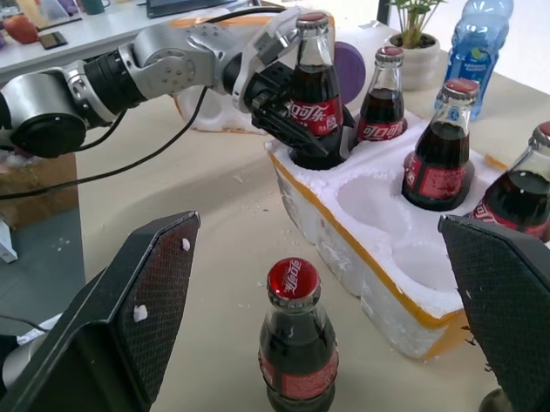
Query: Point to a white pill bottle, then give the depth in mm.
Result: I can't see the white pill bottle here.
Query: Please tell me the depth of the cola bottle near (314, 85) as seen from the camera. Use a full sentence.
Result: The cola bottle near (314, 85) lies at roughly 309 mm from the camera.
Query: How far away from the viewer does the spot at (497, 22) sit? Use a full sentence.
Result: Relative to the camera, the spot at (497, 22) sits at a depth of 490 mm.
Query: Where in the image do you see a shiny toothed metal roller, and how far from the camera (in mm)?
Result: No shiny toothed metal roller in view, so I can't say.
